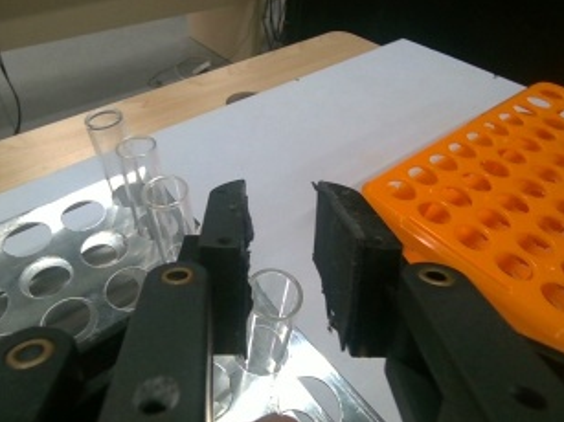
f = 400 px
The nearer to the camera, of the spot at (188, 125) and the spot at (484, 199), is the spot at (484, 199).
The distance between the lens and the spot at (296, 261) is 0.255 m.
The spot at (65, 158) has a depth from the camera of 0.331 m.
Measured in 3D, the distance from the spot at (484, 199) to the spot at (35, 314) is 0.233 m.
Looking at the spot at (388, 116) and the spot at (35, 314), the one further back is the spot at (388, 116).
